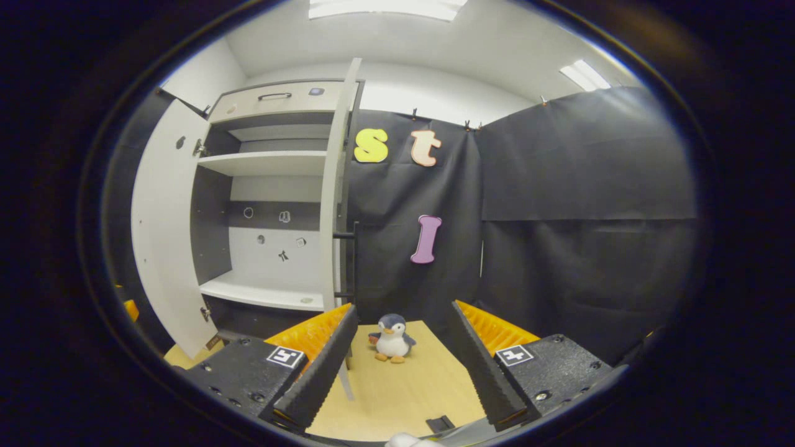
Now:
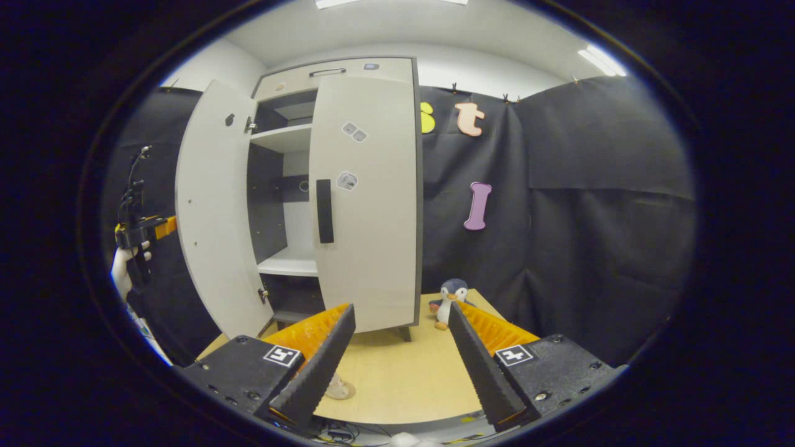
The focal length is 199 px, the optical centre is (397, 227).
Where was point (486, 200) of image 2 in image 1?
[435, 233]
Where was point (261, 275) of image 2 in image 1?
[203, 296]
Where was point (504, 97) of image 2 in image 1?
[466, 123]
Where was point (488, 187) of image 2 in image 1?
[438, 220]
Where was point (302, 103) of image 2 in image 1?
[251, 127]
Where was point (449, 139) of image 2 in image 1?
[401, 169]
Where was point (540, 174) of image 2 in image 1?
[495, 205]
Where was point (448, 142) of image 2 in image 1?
[400, 172]
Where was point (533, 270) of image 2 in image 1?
[486, 302]
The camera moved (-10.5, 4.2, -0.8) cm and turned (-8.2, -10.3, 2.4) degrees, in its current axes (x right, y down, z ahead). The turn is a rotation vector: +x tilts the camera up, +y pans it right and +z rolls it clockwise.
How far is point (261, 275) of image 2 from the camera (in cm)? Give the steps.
Match in image 1: (203, 296)
Lens distortion: too large to triangulate
Depth ≈ 50.8 cm
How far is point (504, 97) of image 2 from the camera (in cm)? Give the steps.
Match in image 1: (466, 123)
Lens distortion: too large to triangulate
Depth ≈ 88.1 cm
